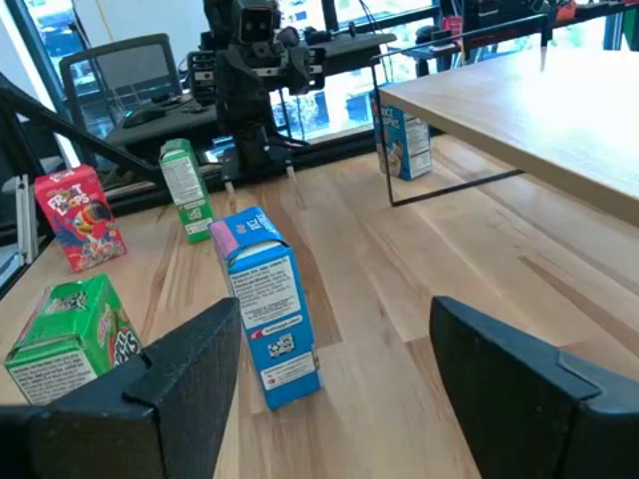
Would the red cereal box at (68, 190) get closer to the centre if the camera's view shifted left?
Yes
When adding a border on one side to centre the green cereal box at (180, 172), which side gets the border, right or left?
Left
